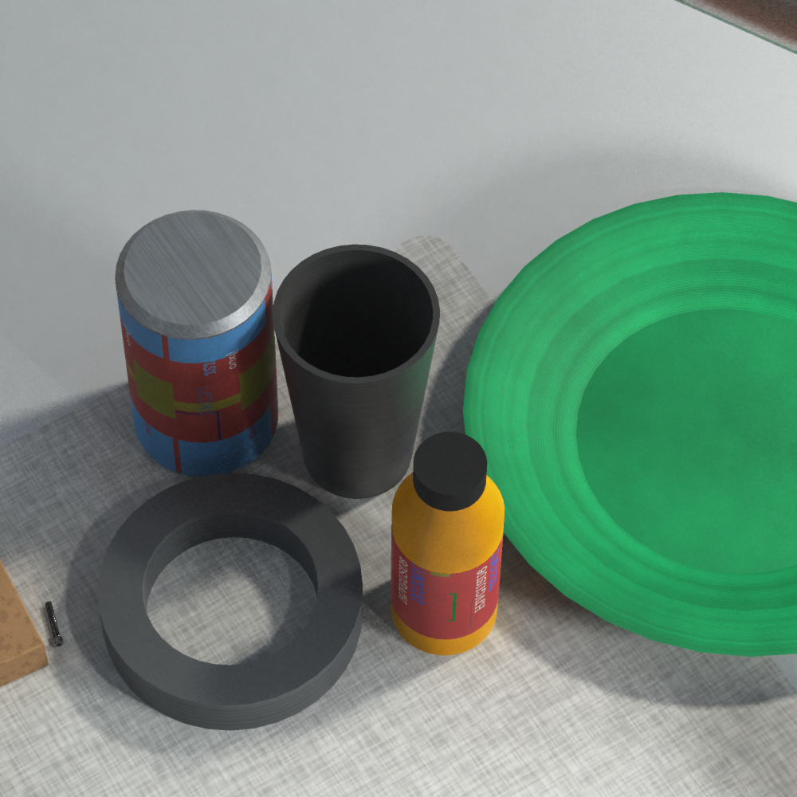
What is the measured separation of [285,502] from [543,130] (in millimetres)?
256

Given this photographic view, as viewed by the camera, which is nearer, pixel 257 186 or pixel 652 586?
pixel 652 586

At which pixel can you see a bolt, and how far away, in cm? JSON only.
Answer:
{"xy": [54, 626], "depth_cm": 129.1}

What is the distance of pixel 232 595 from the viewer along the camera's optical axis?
4.276 ft

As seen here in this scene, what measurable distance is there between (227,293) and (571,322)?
19.8 centimetres

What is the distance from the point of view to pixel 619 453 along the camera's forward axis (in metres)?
1.339

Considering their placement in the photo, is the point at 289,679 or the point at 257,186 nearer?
the point at 289,679

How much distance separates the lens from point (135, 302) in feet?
4.065

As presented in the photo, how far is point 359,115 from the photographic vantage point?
1.446 m

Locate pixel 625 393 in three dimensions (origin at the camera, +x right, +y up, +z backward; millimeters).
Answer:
(104, 2, -1356)

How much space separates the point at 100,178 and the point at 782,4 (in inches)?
30.60

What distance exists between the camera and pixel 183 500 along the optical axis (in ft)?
4.269

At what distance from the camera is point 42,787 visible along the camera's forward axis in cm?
125.4

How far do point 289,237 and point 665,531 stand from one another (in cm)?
23.6

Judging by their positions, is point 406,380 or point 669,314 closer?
point 406,380

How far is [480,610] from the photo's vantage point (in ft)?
4.150

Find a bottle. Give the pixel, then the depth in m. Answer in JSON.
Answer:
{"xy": [446, 547], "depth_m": 1.212}

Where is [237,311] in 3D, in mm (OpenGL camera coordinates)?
(-68, 37, -1237)

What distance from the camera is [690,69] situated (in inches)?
57.59
